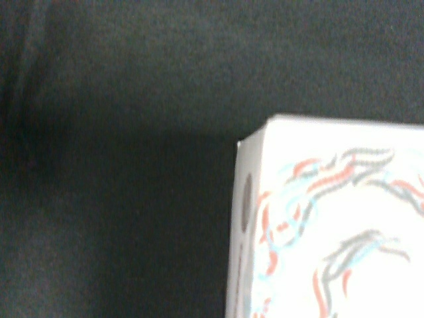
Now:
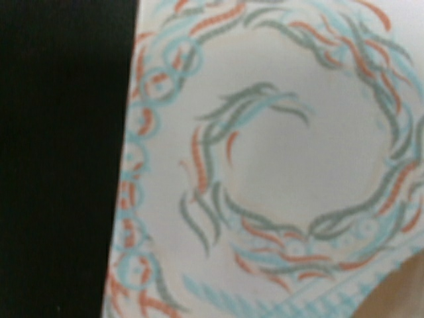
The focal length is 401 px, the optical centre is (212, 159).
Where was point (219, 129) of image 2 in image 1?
[336, 268]
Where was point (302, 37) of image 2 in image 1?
[402, 193]
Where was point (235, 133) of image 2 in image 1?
[349, 271]
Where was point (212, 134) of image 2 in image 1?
[330, 272]
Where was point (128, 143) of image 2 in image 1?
[257, 281]
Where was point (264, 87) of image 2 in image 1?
[372, 233]
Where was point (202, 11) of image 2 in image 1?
[316, 174]
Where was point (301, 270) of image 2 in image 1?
out of view
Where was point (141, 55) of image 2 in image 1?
[266, 210]
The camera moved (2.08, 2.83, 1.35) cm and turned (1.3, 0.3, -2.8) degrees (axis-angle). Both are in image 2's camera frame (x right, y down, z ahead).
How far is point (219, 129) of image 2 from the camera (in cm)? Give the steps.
Match in image 1: (336, 268)
Lens distortion: small
Without the rotation = (336, 268) rotated by (-1.3, -0.3, 2.8) degrees = (329, 284)
Shift in y = 284 - 129 = 155 px
Pixels from centre = 284 - 159 = 125 px
Depth = (focal length * move down - pixels from centre * move ahead) / shift = (401 * 2.83 - 125 * 1.35) / 155 = (1134.83 - 168.75) / 155 = 966.08 / 155 = 6.2 cm
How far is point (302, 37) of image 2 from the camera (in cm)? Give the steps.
Match in image 1: (402, 193)
Lens distortion: small
Without the rotation = (402, 193) rotated by (-1.3, -0.3, 2.8) degrees = (398, 211)
Shift in y = 211 - 37 = 174 px
Pixels from centre = 211 - 159 = 52 px
Depth = (focal length * move down - pixels from centre * move ahead) / shift = (401 * 2.83 - 52 * 1.35) / 174 = (1134.83 - 70.2) / 174 = 1064.63 / 174 = 6.1 cm
